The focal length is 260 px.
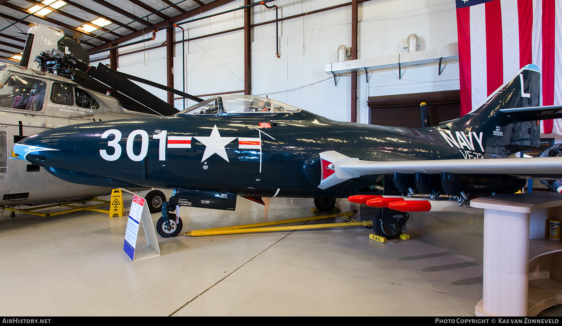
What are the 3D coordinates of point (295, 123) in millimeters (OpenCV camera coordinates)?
(259, -699, 4582)

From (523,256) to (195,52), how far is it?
54.4 feet

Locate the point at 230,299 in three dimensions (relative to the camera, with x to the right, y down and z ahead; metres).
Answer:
(-0.49, 1.32, 2.50)

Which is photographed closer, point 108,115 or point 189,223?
point 189,223

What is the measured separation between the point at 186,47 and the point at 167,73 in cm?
199

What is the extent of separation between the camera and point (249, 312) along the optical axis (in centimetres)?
228

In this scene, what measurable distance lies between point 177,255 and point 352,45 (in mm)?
10967

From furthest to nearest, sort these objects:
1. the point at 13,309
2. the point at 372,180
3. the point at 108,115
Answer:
the point at 108,115 > the point at 372,180 > the point at 13,309

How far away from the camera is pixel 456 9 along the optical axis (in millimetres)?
9023

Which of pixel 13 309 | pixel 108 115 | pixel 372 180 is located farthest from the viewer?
pixel 108 115

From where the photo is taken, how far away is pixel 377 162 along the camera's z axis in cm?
338

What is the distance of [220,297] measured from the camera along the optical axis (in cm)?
253

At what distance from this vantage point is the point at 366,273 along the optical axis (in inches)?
124

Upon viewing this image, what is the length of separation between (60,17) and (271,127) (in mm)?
17418

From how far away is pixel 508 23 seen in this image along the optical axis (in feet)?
27.0

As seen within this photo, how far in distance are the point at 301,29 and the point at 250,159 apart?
10611 mm

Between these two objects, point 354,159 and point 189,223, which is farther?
point 189,223

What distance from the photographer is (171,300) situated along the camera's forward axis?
97.3 inches

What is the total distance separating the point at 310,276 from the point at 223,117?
2.80m

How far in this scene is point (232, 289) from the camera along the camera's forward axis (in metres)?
2.69

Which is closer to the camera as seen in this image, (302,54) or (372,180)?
(372,180)

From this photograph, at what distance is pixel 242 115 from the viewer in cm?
444

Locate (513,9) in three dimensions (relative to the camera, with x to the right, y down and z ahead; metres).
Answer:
(7.36, -4.85, 8.17)
